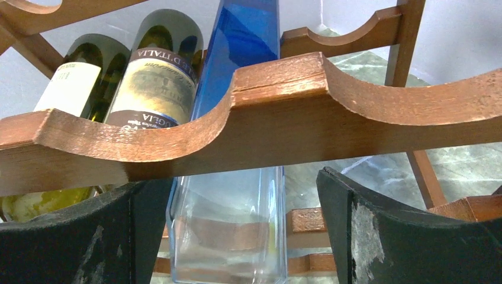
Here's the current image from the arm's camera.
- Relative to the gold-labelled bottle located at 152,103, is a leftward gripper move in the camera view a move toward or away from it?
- Toward
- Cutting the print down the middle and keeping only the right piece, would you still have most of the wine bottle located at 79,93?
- No
